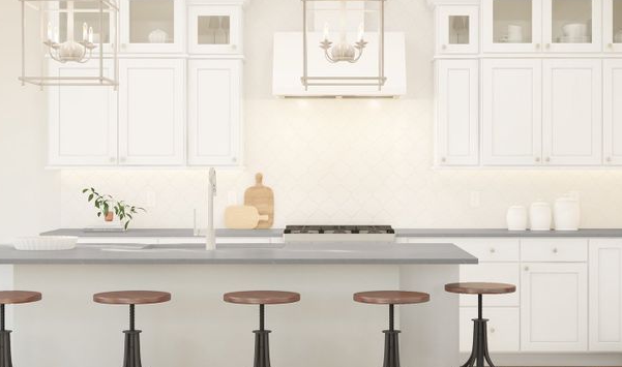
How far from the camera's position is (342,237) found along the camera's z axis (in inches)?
261

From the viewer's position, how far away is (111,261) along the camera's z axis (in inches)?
182

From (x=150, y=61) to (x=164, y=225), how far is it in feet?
4.30

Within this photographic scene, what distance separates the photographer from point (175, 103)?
689cm

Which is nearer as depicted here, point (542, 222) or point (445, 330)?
point (445, 330)

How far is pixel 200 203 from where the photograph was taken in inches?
287

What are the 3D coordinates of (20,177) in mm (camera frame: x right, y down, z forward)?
(-2292, -49, 7309)

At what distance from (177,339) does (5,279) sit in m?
1.02

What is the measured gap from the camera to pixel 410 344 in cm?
498

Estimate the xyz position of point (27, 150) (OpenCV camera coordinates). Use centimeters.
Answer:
(-223, -26, 730)

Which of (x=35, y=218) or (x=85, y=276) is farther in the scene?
(x=35, y=218)

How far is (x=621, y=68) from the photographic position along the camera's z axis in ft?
22.5

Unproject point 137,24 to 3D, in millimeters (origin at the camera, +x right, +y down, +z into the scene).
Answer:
(-1301, -1193, 6905)

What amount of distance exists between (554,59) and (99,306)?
3.86 m

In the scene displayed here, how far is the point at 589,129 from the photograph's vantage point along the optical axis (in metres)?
6.87

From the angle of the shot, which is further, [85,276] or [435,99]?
[435,99]

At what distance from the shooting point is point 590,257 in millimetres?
6634

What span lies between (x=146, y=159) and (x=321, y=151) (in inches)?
53.9

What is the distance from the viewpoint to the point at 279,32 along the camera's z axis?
7106 mm

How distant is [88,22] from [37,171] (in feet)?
4.18

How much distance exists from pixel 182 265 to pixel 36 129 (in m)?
2.90
